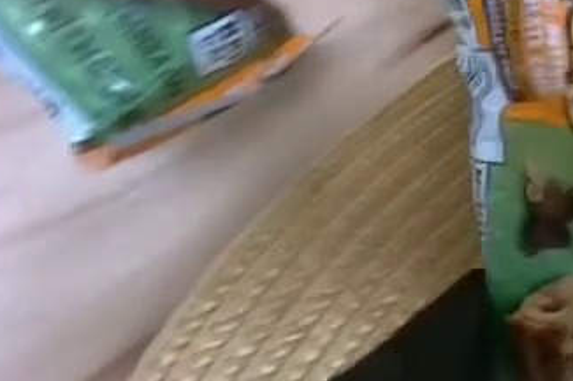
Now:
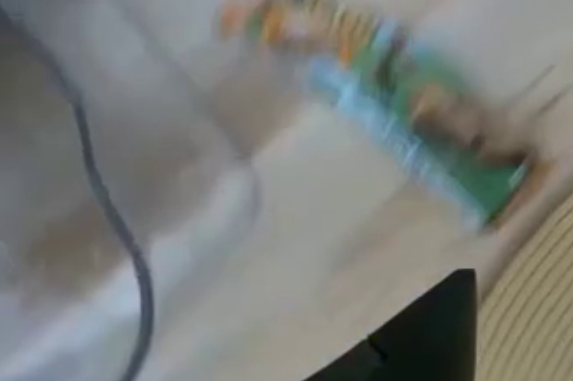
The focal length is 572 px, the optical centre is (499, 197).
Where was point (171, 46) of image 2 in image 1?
out of view
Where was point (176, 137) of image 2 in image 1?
out of view
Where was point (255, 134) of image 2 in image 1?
out of view
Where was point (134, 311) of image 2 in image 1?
out of view
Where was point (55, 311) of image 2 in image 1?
out of view
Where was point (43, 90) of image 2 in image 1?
out of view
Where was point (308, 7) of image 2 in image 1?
out of view
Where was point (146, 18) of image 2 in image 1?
out of view
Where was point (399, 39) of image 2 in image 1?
out of view
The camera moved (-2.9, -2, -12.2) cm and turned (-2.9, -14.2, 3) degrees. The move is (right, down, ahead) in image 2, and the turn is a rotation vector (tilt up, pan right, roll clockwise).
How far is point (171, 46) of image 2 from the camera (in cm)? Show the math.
In image 1: out of view, so can't triangulate
Depth ≈ 20.8 cm
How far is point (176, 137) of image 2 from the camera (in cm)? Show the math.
In image 1: out of view, so can't triangulate
Depth ≈ 21.4 cm
